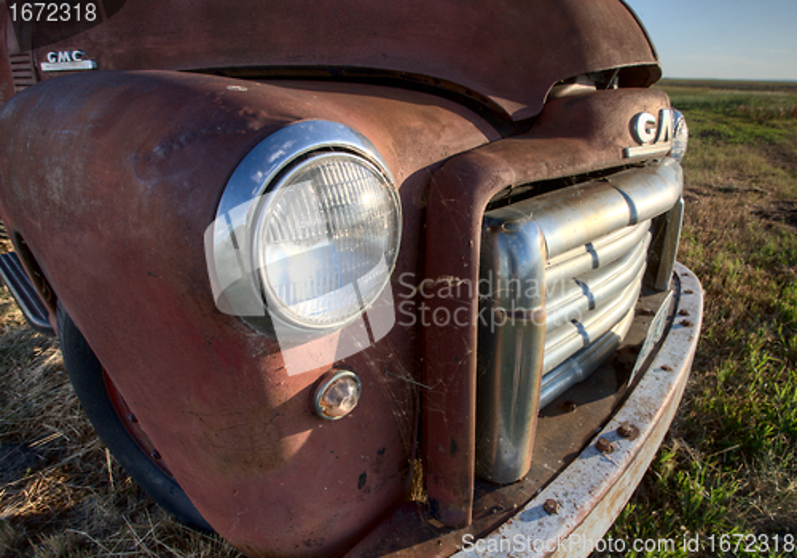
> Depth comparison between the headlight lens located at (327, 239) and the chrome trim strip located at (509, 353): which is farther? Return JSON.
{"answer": "chrome trim strip"}
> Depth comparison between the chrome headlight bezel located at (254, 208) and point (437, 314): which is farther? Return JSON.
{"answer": "point (437, 314)"}
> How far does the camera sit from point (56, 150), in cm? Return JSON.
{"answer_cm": 66.4}
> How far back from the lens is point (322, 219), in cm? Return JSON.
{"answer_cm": 54.8}
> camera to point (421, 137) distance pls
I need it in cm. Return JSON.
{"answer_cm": 69.9}
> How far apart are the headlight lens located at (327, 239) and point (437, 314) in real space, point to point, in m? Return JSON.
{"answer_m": 0.194}
